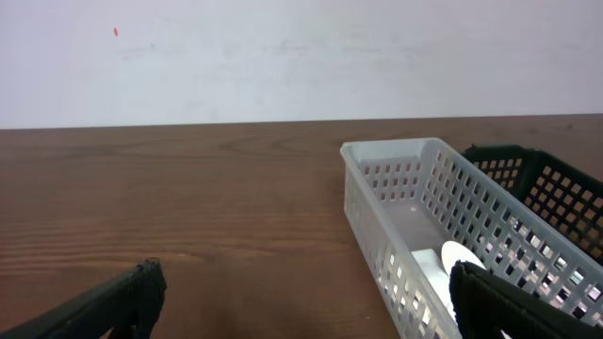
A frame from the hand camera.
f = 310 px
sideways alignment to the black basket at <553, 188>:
Right: 27.9 centimeters
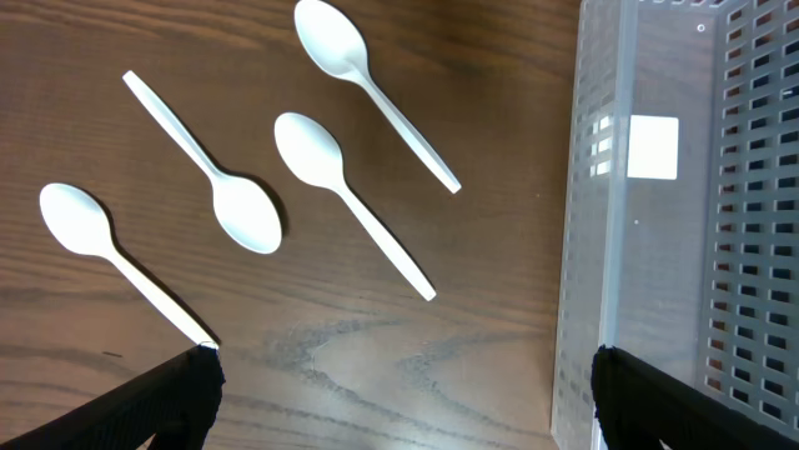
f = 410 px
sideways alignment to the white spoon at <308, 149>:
Left: 6.6 centimeters
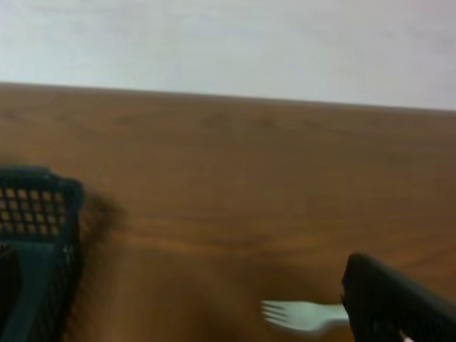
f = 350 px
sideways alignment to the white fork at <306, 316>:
Right: 11.2 centimeters
